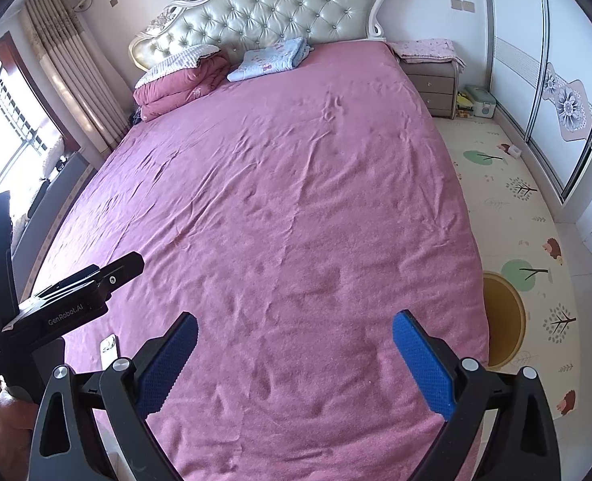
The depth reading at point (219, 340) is 414 millimeters.
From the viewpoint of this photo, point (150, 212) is 716 millimeters away.
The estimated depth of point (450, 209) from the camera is 446 millimeters.
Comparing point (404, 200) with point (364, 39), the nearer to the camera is point (404, 200).
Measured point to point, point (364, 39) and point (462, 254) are 1644 millimeters apart.
